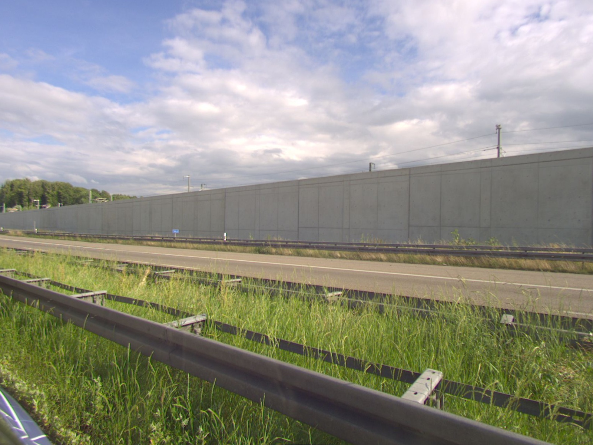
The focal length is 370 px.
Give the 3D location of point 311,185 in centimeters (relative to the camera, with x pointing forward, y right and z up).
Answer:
(3081, 130, 302)

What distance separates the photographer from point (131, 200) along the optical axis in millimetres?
51380

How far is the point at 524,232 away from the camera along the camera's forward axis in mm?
20816

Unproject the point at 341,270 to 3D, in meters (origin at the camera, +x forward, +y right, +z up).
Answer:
(14.51, 1.75, -1.85)

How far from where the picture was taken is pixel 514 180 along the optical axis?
834 inches

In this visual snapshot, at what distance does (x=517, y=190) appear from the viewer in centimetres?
2109

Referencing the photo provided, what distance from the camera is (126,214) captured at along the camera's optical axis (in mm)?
52440

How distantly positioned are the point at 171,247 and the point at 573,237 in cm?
2918

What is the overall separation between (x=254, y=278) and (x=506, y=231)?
16.6 m

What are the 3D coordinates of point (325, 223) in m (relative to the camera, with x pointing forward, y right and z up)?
(29.91, 2.36, -0.04)

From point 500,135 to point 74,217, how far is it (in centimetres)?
6648

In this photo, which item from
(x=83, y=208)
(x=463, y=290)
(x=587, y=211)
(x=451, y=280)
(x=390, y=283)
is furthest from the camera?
(x=83, y=208)

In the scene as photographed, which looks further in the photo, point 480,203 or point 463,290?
point 480,203

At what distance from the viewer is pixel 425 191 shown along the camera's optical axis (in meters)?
24.6

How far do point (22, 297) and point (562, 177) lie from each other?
77.0 feet

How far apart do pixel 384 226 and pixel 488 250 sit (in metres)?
9.26

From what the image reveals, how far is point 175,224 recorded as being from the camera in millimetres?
44257

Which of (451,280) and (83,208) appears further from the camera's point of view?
(83,208)

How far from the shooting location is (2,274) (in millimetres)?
6282

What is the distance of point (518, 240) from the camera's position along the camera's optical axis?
21.0m

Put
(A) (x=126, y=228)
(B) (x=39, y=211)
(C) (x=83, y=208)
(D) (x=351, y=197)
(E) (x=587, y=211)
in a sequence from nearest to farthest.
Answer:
1. (E) (x=587, y=211)
2. (D) (x=351, y=197)
3. (A) (x=126, y=228)
4. (C) (x=83, y=208)
5. (B) (x=39, y=211)

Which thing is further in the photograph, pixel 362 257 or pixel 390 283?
pixel 362 257

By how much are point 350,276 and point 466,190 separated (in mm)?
13955
